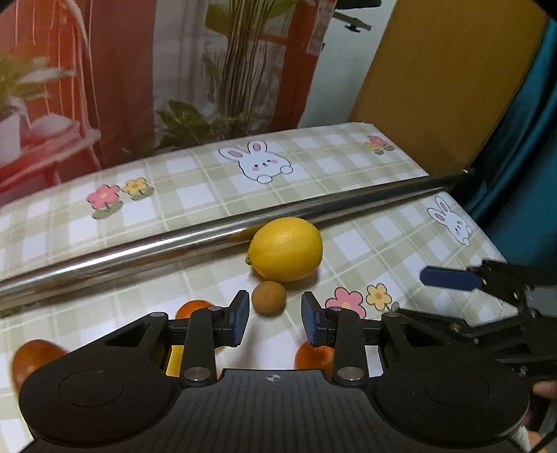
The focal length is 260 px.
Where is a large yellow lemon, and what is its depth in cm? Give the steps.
Position in the image: (285, 250)
Edges: (251, 241), (321, 257)
Span in the image = sqrt((321 - 251)**2 + (257 - 241)**2) = 72 px
True span ~ 5.8 cm
Depth = focal length * true span / span in the image = 260 * 5.8 / 72 = 20.9 cm
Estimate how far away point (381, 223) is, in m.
0.309
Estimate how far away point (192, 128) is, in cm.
50.2
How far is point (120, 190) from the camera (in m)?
0.260
